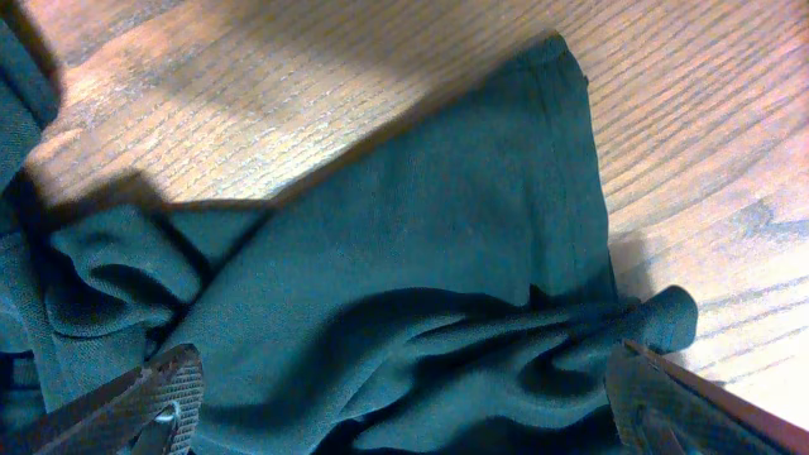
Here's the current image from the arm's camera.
Input: How far in the gripper's pointing direction does the cloth at pixel 402,315 lie beyond the fingertips? Round it. Spell it out.
Output: eight centimetres
Input: Check whether the end effector's approach axis comes within 2 centimetres of the cloth at pixel 402,315.
Output: no
